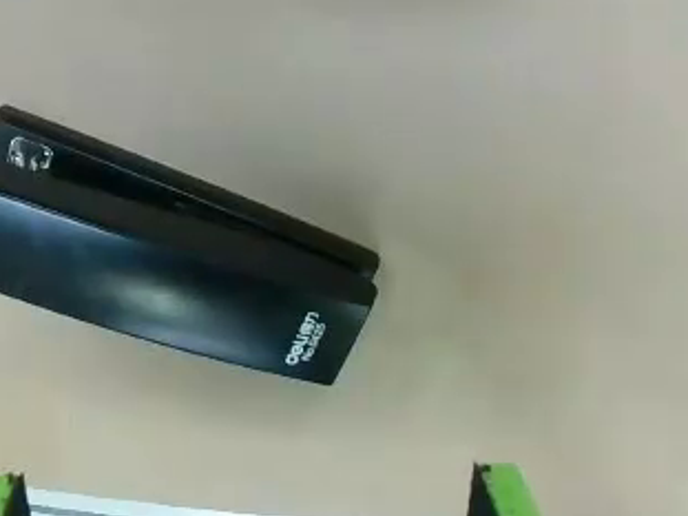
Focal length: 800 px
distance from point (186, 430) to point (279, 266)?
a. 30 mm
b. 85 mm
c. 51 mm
b
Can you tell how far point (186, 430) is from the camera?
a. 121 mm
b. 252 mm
b
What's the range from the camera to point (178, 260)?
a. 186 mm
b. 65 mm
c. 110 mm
a
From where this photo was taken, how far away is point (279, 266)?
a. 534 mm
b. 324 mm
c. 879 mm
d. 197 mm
d
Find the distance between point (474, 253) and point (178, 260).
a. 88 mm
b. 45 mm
a
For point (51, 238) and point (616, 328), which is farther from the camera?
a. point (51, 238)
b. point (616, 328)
b
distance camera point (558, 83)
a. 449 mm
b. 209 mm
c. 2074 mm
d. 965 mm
b
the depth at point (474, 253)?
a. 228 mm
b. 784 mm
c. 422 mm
a
